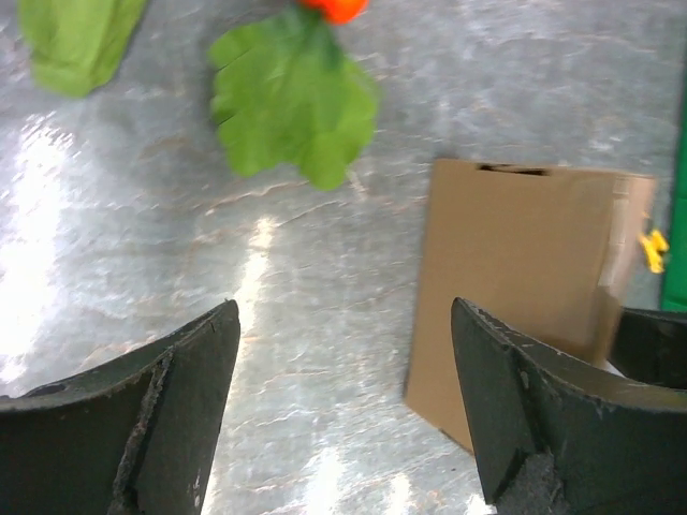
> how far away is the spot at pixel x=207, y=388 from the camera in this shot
11.6cm
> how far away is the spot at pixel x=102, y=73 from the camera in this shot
18.7cm
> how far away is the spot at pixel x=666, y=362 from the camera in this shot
23.1cm
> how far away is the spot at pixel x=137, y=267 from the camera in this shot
23.5cm
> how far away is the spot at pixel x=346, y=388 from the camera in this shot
32.3cm
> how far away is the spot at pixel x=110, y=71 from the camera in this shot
19.2cm
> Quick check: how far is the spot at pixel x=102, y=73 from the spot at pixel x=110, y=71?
0.6cm
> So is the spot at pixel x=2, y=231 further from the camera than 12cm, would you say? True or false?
True
